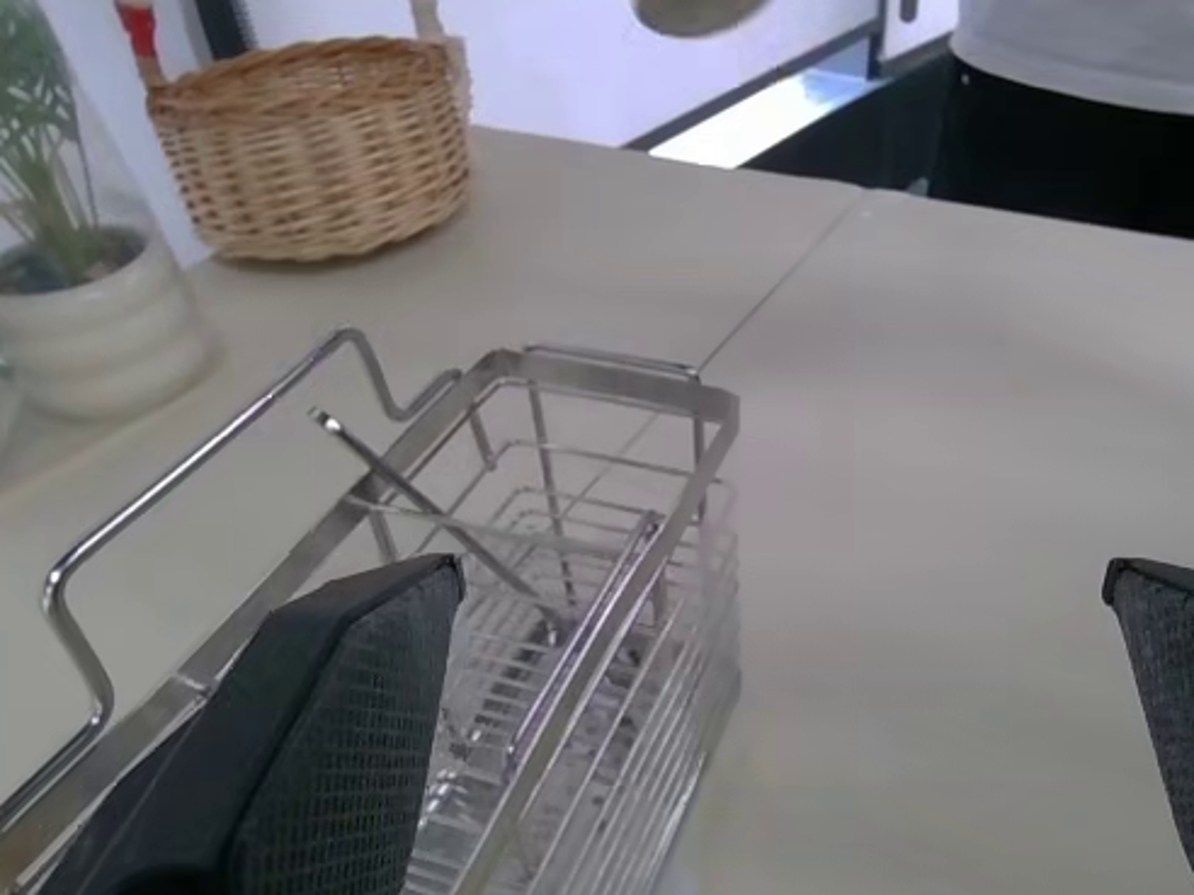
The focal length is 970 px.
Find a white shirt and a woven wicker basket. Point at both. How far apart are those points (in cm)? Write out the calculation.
White shirt: at (1187, 27), depth ≈ 76.0 cm
Woven wicker basket: at (309, 151), depth ≈ 57.9 cm
Gap across the image ≈ 65.3 cm
Depth gap = 76.0 − 57.9 = 18.1 cm
Straight-line distance = √(gap across the image² + depth gap²) = √(65.3² + 18.1²) = 67.8 cm
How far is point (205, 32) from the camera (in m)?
0.83
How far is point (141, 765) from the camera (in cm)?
6.3
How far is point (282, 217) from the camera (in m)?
0.60
